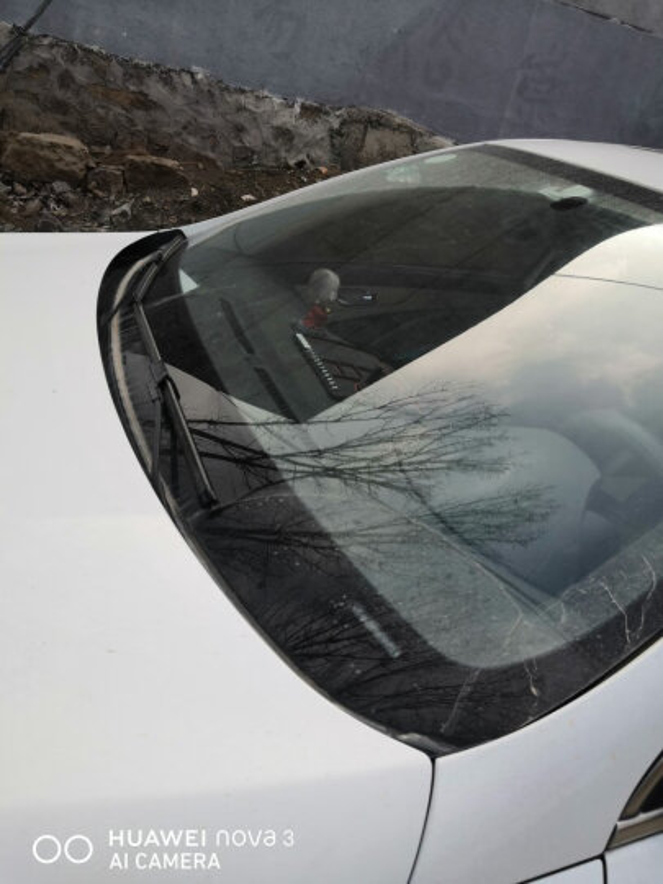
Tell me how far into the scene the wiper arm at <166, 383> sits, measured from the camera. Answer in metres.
2.886 metres.
